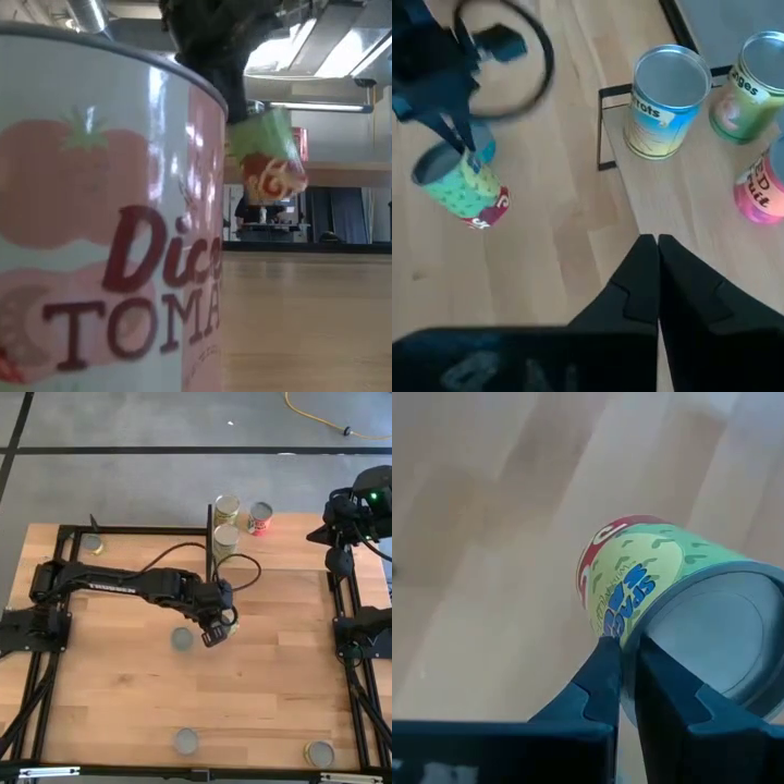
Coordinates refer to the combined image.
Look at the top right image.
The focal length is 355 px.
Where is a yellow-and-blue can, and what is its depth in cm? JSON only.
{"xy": [662, 104], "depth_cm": 29.6}
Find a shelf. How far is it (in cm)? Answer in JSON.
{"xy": [726, 196], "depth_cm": 37.4}
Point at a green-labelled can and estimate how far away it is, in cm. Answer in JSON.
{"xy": [758, 87], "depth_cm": 31.7}
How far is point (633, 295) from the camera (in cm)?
6.8
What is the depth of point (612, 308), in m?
0.06
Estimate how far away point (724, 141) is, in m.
0.40
